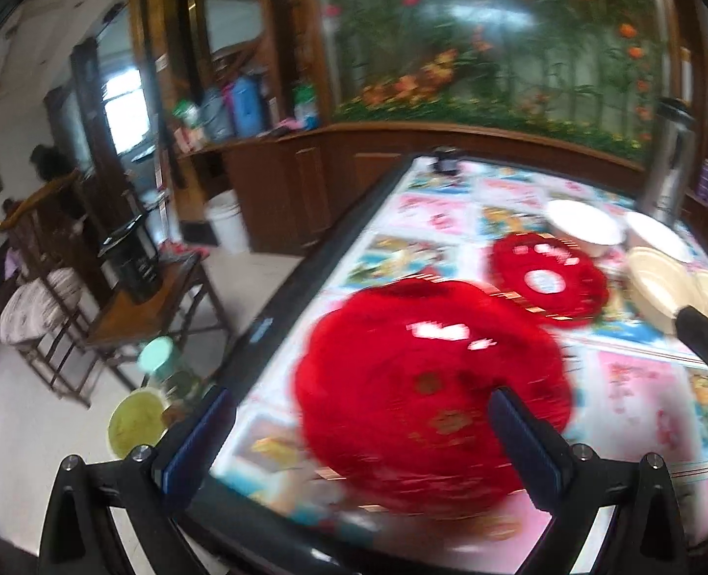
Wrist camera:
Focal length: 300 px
Operator: Are the camera and pixel [575, 327] separated by more than 0.15 m? (Y/N)
Robot: Y
Operator: Are the camera and pixel [436, 490] separated by more than 0.3 m? (Y/N)
Robot: N
Operator: Are the camera and pixel [387, 139] separated by more than 3 m? (Y/N)
Robot: N
